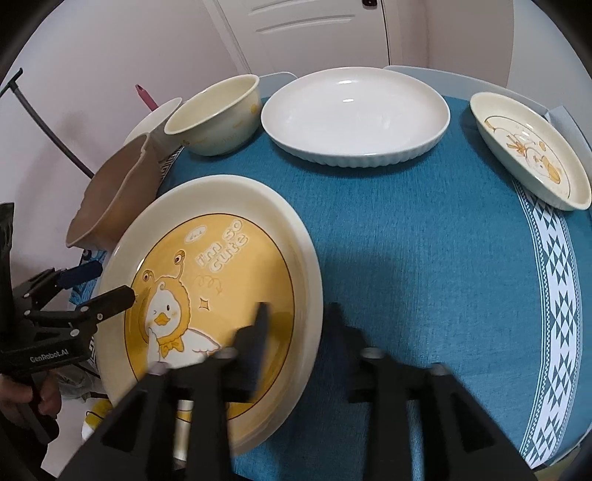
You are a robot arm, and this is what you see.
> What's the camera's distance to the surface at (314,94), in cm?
19.4 cm
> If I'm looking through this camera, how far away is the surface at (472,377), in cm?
8.2 cm
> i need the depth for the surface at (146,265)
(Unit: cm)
15.7 cm
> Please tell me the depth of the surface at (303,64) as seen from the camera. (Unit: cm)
83.8 cm
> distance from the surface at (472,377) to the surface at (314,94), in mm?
267 mm
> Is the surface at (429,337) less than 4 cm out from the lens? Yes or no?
no
